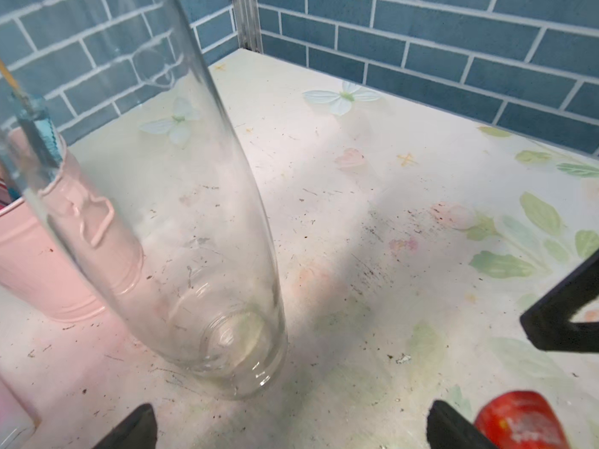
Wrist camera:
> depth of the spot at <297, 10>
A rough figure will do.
21 in.
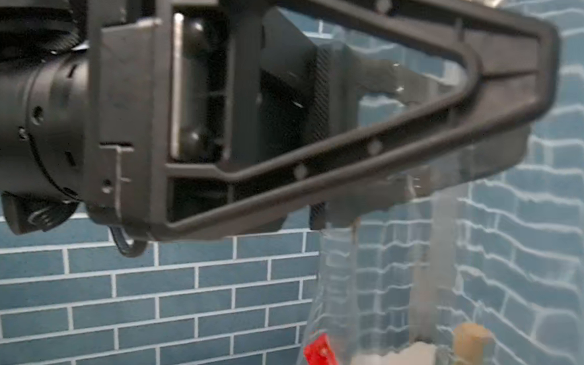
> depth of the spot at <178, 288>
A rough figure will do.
26 in.
